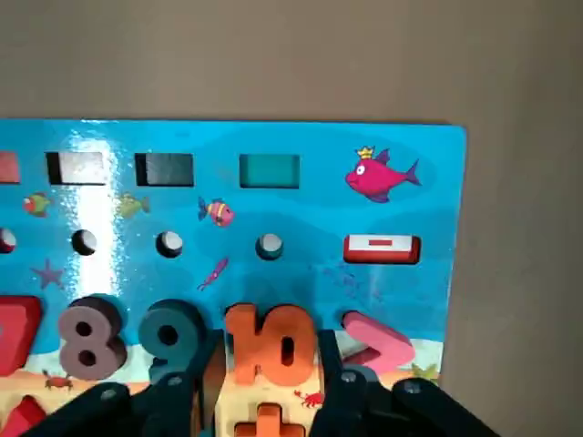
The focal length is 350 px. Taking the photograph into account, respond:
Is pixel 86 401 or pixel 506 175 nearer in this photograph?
pixel 86 401

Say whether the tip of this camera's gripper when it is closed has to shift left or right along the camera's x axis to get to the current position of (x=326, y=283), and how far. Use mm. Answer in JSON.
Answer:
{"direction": "right", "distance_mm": 24}

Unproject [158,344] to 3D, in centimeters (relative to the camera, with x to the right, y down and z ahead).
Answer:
(-6.2, 5.8, 16.2)

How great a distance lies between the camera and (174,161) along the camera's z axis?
153 millimetres

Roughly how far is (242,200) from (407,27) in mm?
97

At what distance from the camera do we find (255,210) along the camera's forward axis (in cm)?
15.4

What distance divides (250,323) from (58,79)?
0.133 metres

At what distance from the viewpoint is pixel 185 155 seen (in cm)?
15.2

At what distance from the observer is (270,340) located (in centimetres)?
15.9

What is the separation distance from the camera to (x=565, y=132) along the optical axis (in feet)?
0.475

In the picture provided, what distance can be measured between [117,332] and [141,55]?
125mm

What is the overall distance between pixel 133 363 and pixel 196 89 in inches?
5.21

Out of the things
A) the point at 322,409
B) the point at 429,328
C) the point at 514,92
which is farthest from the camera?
the point at 429,328

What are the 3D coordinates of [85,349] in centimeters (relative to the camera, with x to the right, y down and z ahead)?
(-9.7, 6.0, 16.3)

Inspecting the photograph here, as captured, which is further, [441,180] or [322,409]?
[441,180]

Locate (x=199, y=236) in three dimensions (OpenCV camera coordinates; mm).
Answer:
(-42, 7, 157)

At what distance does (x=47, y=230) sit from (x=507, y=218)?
0.205 metres

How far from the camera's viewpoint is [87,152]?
0.153 m

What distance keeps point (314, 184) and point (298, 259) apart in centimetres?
3.4

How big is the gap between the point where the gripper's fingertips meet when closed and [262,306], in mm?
17

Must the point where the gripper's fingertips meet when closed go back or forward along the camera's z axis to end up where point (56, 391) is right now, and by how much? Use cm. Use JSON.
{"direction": "forward", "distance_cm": 2.0}

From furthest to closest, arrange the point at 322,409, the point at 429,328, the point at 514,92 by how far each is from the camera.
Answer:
the point at 429,328, the point at 514,92, the point at 322,409

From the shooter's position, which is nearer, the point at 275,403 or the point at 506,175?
the point at 506,175

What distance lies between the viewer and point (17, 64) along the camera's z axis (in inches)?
5.77

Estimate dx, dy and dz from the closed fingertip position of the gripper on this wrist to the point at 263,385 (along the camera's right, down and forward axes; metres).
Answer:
(-0.006, 0.026, 0.016)

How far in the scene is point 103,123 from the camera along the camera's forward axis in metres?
0.148

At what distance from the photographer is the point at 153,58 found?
0.145 m
